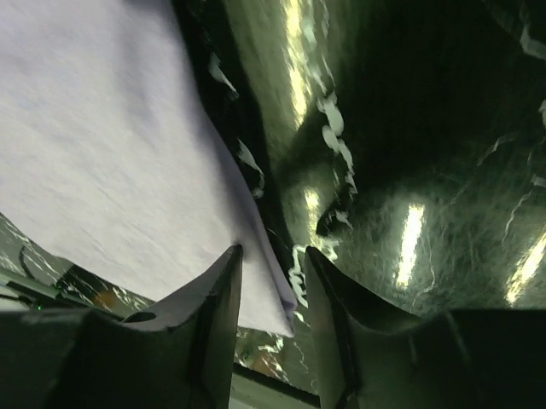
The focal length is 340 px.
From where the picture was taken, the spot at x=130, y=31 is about 3.8 inches away.
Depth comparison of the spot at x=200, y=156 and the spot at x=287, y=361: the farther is the spot at x=287, y=361.
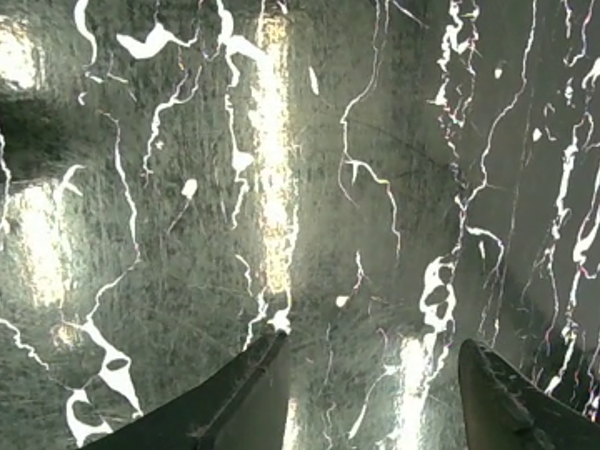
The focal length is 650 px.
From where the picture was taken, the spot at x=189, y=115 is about 8.6 inches away.
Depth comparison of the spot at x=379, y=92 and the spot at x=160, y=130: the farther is the spot at x=379, y=92.
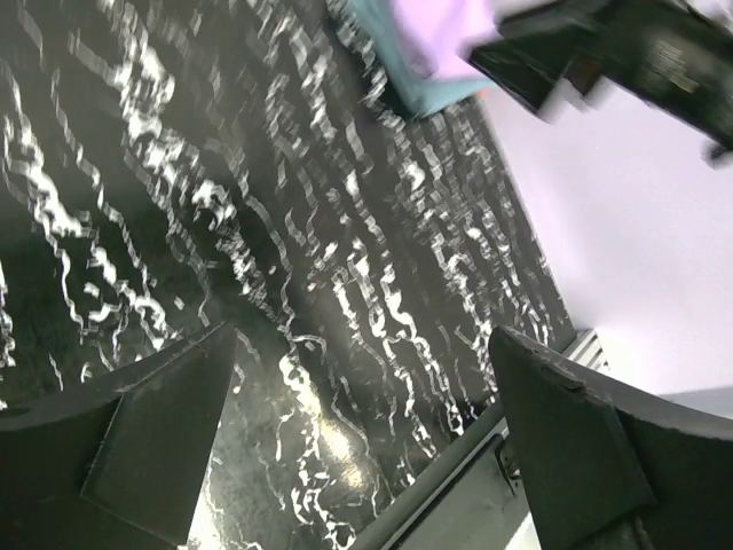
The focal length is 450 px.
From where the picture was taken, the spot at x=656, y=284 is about 30.9 inches away.
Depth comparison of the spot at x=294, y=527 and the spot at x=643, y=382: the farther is the spot at x=643, y=382.
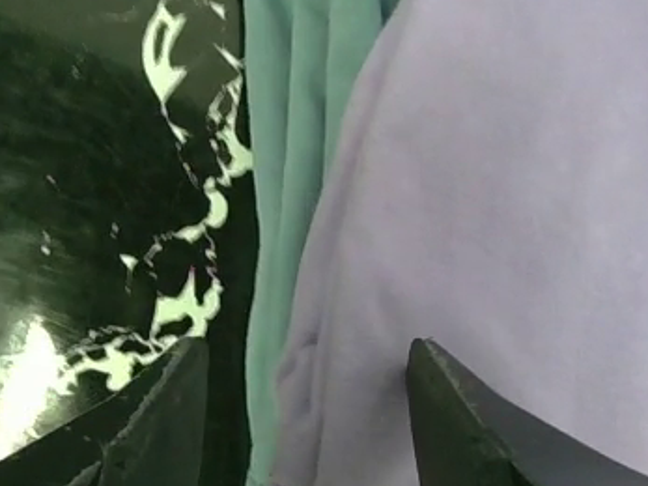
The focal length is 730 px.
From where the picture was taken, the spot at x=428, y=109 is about 6.1 inches away.
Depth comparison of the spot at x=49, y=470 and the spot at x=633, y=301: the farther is the spot at x=633, y=301.
